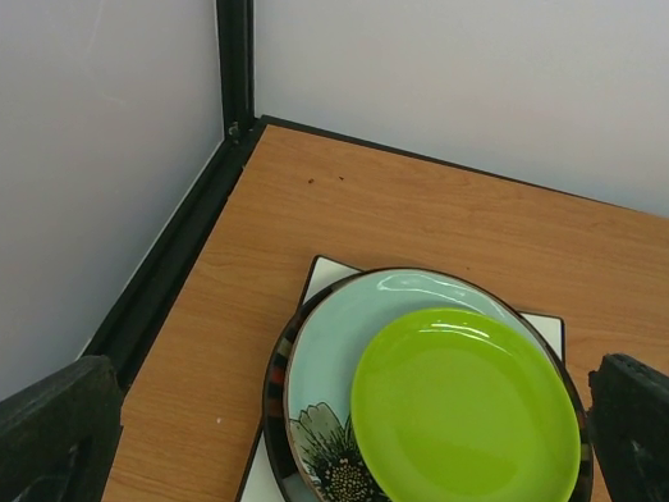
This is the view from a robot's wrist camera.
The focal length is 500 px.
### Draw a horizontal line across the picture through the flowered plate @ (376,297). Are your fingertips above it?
no

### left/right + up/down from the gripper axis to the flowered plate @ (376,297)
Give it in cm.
2.0 centimeters to the right / 15.7 centimeters down

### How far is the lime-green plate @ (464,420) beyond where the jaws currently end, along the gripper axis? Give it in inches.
6.9 inches

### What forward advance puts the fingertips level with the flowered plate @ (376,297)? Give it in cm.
25.1 centimeters

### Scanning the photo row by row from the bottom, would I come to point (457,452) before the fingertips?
yes

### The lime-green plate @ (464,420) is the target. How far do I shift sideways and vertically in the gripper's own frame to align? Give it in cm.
7.8 centimeters to the right / 20.4 centimeters down

